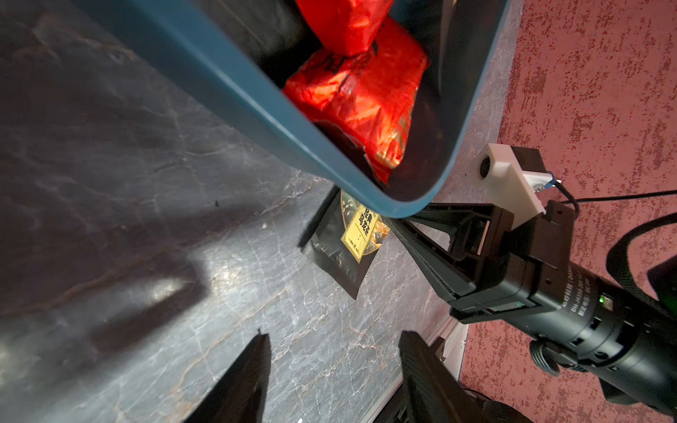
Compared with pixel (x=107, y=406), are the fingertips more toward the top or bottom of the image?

The fingertips are nearer the top of the image than pixel (x=107, y=406).

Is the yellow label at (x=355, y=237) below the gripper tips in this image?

No.

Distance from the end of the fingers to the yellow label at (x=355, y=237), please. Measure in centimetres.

Estimated at 8.2 centimetres.

